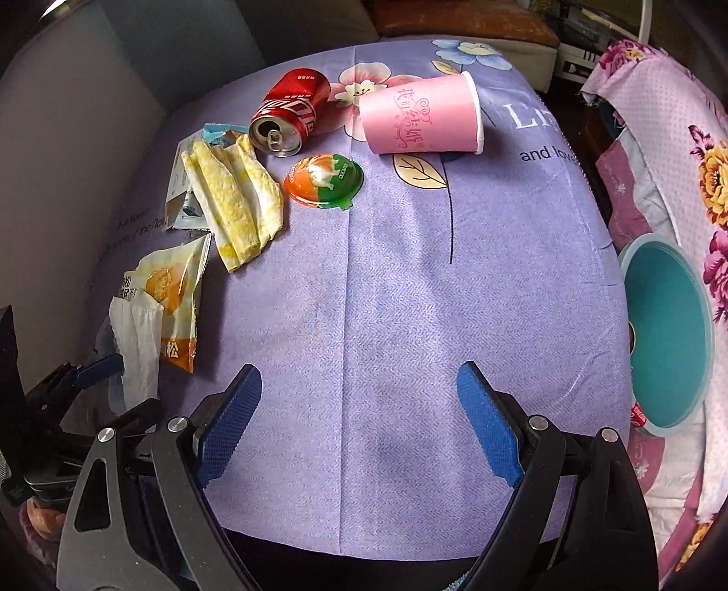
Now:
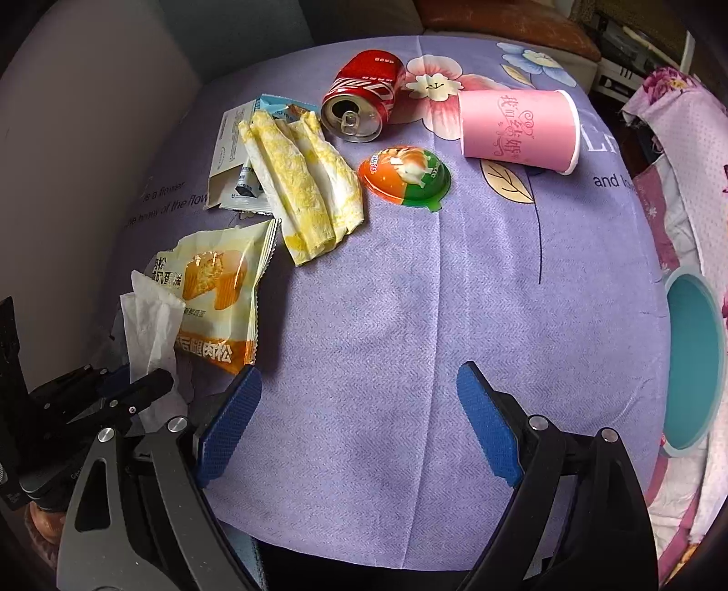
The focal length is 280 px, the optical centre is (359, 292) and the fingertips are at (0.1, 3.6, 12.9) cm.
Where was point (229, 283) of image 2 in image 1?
[175, 292]
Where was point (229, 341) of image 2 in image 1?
[176, 339]
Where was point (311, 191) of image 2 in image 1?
[239, 205]
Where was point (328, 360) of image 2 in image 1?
[255, 350]
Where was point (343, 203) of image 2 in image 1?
[265, 213]
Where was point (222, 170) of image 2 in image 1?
[175, 195]
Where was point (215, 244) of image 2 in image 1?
[168, 261]
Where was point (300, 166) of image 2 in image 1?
[229, 185]
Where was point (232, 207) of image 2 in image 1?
[181, 227]
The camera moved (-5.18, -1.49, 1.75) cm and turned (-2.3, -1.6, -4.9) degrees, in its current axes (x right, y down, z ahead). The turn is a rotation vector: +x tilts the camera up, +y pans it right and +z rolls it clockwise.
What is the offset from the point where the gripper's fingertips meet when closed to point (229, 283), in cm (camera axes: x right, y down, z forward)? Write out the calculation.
Match in image 1: (175, 292)
Lens distortion: too large to triangulate
Depth by eye: about 17.4 cm
Right of the camera: about -8.8 cm
Down from the camera: about -0.6 cm
From the fingertips = (right, down, depth) - fingertips = (-8.8, -0.6, 17.4) - (0.1, 3.6, 12.9) = (-8.9, -4.2, 4.5) cm
Between the fingers? no
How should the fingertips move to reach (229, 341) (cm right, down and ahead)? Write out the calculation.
Match in image 1: (176, 339)
Lens distortion: too large to triangulate
Depth by eye: about 16.3 cm
Right of the camera: about -8.3 cm
Down from the camera: about 3.1 cm
From the fingertips = (right, down, depth) - fingertips = (-8.3, 3.1, 16.3) - (0.1, 3.6, 12.9) = (-8.4, -0.5, 3.4) cm
Between the fingers? no
